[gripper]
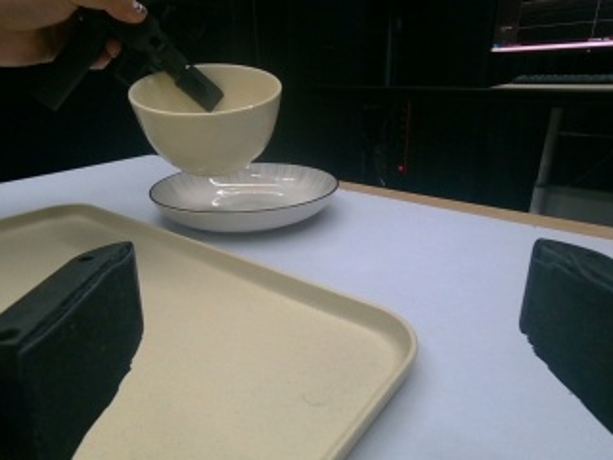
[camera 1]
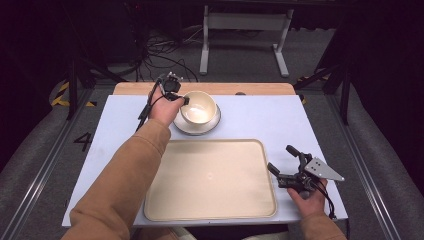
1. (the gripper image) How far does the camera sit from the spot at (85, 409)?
6.7 cm
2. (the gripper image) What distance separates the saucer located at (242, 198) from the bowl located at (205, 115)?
15.8 cm
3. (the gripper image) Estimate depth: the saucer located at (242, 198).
45.0 cm
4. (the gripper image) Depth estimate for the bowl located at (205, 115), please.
30.0 cm
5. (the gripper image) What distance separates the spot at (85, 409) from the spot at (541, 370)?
20.3 cm
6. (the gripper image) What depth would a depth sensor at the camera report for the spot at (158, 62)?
34.5 cm
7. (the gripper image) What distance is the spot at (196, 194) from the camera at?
43.9 cm
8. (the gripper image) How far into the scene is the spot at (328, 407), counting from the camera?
17.4 cm
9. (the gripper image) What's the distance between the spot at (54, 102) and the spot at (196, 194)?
15.3 cm
